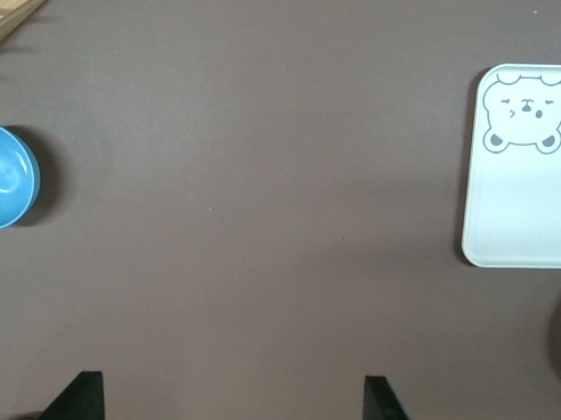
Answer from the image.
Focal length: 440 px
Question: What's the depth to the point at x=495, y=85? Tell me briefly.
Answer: Looking through the camera, the point at x=495, y=85 is about 23.3 in away.

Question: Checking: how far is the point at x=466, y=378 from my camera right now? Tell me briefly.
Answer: In this image, the depth of the point at x=466, y=378 is roughly 25.3 in.

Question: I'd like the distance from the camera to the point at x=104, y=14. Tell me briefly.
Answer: The camera sees the point at x=104, y=14 at a depth of 22.2 in.

